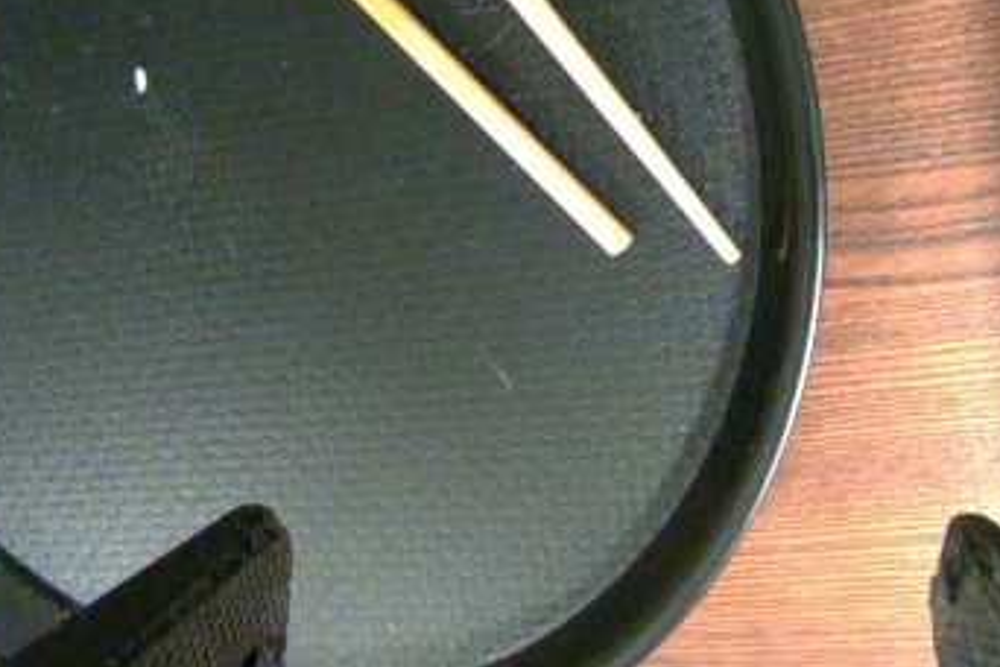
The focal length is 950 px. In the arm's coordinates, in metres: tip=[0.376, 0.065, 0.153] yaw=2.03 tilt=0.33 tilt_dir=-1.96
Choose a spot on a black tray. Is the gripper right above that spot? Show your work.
Black tray: at (109, 311)
Going straight down, the gripper lands at: (743, 241)
Error right in the picture ≈ -0.197 m
Error up in the picture ≈ -0.033 m
Picture right, in the arm's axes = (cos(yaw), sin(yaw)) = (cos(2.03), sin(2.03)) = (-0.443, 0.896)
Picture up, in the arm's axes = (-sin(yaw), cos(yaw)) = (-0.896, -0.443)
Move = error right × picture right + error up × picture up = -0.197 × (-0.443, 0.896) + (-0.033) × (-0.896, -0.443) = (0.117, -0.162) m
Goal = tip + move = (0.376, 0.065) + (0.117, -0.162) = (0.493, -0.097) m
Distance to move = √(0.117² + (-0.162)²) = 0.200 m
Lined up (within 0.02 m)? 0.200 ≥ 0.02, so no
